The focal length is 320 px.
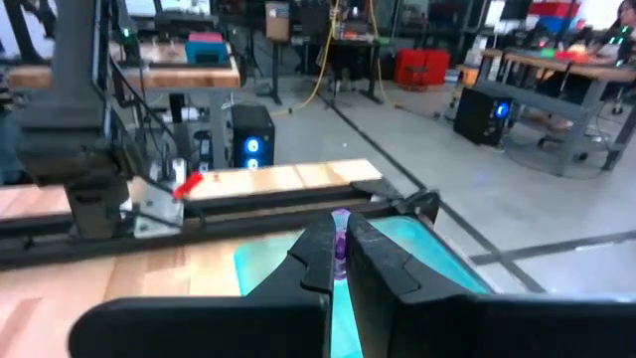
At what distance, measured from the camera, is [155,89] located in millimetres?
1203

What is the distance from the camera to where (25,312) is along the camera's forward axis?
284 millimetres

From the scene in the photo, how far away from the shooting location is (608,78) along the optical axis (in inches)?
84.08

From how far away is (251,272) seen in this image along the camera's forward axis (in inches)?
10.96

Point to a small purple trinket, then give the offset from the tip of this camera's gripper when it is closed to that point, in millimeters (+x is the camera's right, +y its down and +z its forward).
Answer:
(341, 234), offset (-3, -2, -15)

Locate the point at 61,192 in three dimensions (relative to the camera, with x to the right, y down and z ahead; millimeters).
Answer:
(-363, 23, 455)

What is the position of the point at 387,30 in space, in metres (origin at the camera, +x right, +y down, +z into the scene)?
(1.039, -2.130, 4.687)

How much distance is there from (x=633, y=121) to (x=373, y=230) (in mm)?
3663

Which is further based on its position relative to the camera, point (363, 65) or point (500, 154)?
point (363, 65)

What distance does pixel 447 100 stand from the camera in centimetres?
452.4

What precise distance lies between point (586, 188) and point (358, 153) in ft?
5.777

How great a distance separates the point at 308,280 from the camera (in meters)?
0.063

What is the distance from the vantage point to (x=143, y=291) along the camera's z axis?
313 millimetres

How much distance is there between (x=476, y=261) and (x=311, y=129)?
78.47 inches

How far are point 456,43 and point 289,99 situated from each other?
3028 mm

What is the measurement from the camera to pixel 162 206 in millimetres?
394

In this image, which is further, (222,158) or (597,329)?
(222,158)

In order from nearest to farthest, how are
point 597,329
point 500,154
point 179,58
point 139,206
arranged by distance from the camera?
point 597,329 → point 139,206 → point 179,58 → point 500,154

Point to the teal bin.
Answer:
(417, 249)
